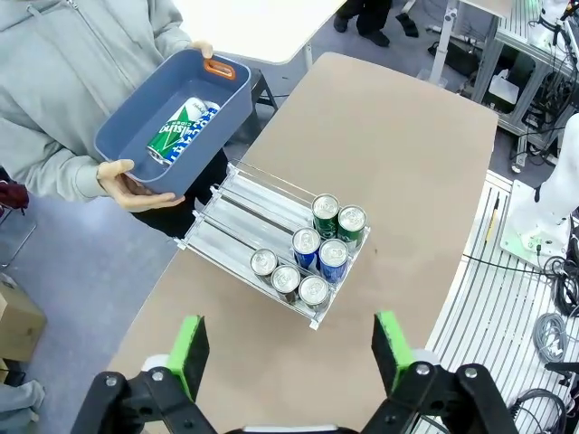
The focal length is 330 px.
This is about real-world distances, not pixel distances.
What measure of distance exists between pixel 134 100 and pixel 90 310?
5.340 feet

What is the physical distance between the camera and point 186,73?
61.3cm

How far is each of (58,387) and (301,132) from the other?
6.603 feet

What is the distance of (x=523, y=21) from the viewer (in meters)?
1.232

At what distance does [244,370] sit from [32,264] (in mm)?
2161

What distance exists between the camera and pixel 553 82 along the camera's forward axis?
1619mm

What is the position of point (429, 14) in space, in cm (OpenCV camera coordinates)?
(130.6, -193.2, 244.7)

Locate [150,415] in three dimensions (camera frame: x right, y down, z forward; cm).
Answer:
(-4.4, 6.2, 8.3)

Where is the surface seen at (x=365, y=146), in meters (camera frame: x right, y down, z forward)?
(0.194, -0.190, 0.810)

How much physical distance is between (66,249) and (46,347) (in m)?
0.688

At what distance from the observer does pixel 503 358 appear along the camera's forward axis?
26.28 inches

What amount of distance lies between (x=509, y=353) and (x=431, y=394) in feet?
2.756

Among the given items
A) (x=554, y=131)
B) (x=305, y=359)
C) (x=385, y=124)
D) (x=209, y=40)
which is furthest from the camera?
(x=554, y=131)

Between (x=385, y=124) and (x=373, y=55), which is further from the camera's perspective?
(x=373, y=55)

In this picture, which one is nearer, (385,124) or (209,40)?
(385,124)

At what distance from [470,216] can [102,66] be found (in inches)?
33.72

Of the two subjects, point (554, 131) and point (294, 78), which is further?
point (294, 78)

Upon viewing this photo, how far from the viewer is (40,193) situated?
525 millimetres

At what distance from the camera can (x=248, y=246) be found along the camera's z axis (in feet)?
2.398

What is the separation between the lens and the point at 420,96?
2.838 feet

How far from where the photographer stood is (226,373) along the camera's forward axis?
62.8 cm

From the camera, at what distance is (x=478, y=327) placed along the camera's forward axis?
0.715 metres

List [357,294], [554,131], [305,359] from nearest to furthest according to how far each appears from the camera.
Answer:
[305,359], [357,294], [554,131]
